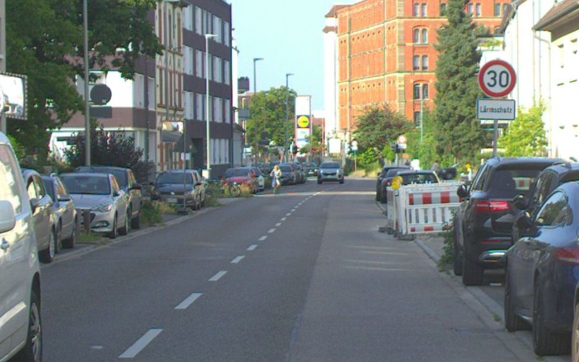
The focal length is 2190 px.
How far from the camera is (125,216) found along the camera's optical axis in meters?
48.8

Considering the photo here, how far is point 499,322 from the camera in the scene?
2104 centimetres

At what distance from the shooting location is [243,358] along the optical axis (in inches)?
671

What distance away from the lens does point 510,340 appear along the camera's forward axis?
61.6 ft

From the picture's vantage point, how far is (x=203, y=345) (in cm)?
1817

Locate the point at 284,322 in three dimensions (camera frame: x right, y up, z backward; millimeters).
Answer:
(-45, -1328, -20710)

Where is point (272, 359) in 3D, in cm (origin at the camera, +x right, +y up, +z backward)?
(-13, -136, -1678)

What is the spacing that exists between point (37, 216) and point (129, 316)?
25.0 feet

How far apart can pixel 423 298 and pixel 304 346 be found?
258 inches

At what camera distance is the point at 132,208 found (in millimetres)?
48909

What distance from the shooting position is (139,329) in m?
19.8

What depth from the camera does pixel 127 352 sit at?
17.5m

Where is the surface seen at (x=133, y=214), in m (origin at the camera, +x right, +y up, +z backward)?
(-3.47, -0.75, -48.86)

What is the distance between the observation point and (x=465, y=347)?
18.0 m
